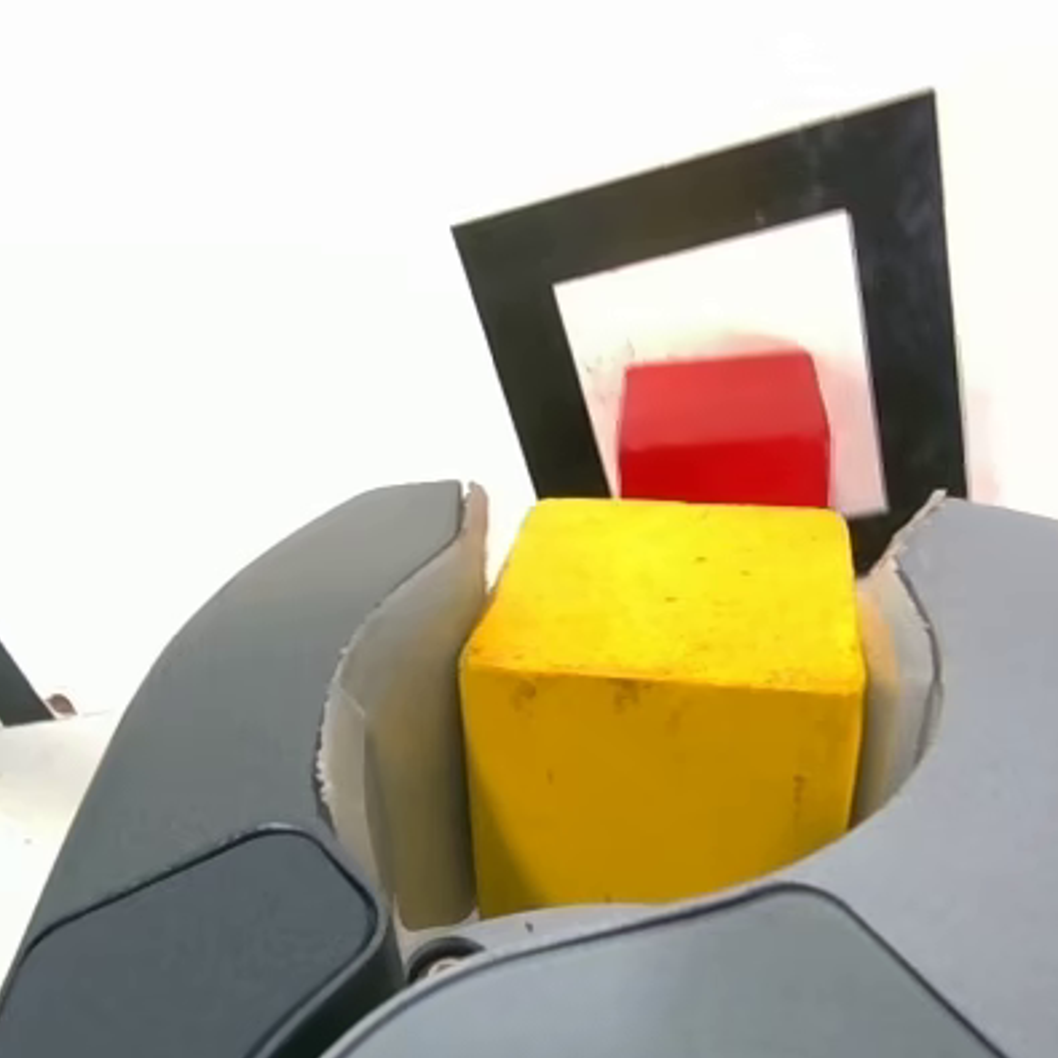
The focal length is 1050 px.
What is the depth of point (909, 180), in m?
0.203
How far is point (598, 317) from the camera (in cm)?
22.8
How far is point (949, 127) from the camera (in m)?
0.197
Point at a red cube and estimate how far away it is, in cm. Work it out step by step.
Position in the image: (727, 429)
Opposite edges: (620, 427), (826, 427)
Apparent size = 826 - 620 = 206 px
Actual size ≈ 3.9 cm
Depth = focal length × actual size / apparent size = 1050 × 3.9 / 206 = 19.9 cm
